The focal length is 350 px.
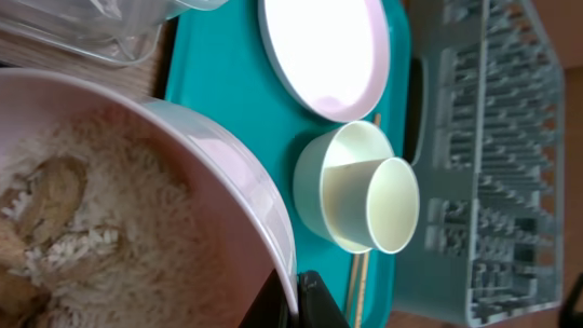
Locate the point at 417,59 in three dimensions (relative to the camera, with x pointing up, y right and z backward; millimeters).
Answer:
(138, 166, -460)

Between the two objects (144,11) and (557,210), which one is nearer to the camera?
(144,11)

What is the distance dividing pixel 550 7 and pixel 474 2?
405mm

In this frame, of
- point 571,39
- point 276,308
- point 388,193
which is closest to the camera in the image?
point 276,308

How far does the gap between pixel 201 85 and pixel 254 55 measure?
5.9cm

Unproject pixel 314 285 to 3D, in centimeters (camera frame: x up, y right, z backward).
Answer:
(-2.8, 0.5, -8.1)

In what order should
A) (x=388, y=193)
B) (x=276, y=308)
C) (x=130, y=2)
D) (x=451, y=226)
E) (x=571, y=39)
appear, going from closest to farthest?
(x=276, y=308), (x=130, y=2), (x=388, y=193), (x=451, y=226), (x=571, y=39)

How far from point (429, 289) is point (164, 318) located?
33.9 cm

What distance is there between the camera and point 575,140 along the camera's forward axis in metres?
0.900

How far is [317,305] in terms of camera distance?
71mm

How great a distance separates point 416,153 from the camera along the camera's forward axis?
1.416 feet

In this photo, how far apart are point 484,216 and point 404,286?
0.988 feet

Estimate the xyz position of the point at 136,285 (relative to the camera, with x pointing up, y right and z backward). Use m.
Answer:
(-0.043, -0.055, -0.125)

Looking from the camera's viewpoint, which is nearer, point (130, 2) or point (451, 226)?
point (130, 2)

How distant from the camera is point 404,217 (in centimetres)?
30.2

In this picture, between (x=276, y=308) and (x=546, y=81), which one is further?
(x=546, y=81)

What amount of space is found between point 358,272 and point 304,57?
0.750 ft

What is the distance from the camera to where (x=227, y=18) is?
278mm

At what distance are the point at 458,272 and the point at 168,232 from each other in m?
0.344

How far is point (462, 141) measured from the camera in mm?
402

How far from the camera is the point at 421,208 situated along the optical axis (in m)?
0.413

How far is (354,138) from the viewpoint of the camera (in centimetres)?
33.6

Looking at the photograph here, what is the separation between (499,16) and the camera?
565 millimetres
